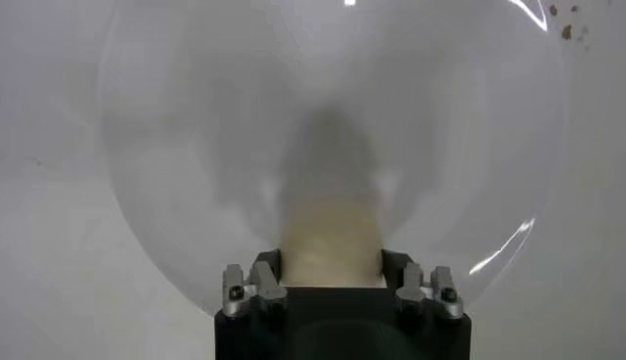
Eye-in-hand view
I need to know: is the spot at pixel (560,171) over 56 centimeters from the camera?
No.
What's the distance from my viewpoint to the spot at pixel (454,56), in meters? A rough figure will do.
Approx. 0.23 meters.
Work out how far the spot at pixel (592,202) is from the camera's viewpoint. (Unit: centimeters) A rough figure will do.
Approx. 25 centimeters.
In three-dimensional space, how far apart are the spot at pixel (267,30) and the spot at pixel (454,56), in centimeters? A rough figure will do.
Approx. 13 centimeters.
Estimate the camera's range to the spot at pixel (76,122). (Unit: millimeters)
Approx. 217 millimeters.
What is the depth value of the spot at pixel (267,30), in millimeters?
Approx. 217 millimeters.
